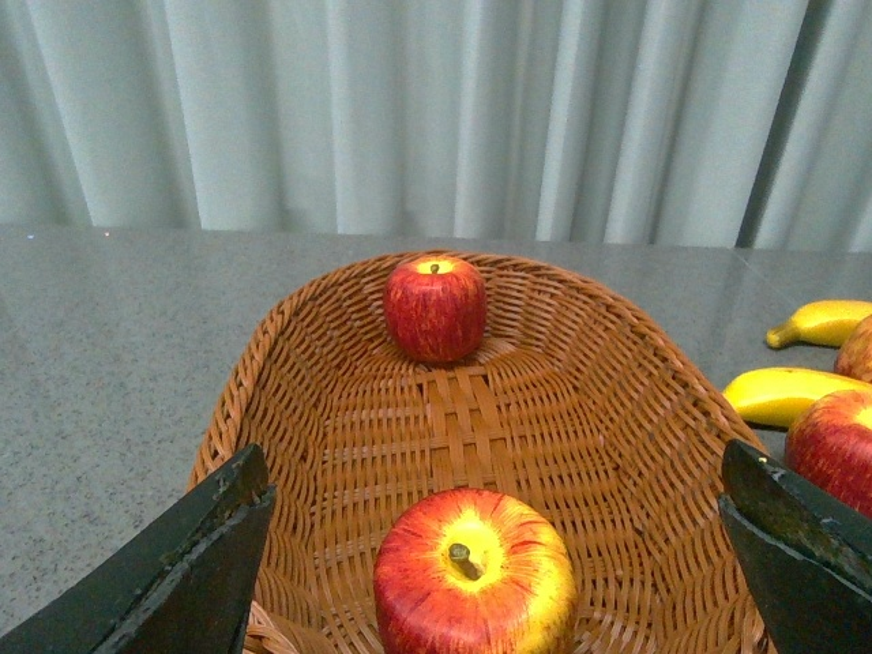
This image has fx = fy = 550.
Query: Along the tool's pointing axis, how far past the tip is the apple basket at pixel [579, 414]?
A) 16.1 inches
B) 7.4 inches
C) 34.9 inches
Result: B
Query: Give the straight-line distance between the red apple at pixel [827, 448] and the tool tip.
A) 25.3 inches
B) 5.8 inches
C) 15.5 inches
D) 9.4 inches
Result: D
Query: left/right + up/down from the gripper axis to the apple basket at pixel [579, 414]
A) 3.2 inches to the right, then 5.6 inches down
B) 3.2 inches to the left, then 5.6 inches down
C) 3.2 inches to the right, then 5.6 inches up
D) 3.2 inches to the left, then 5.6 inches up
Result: A
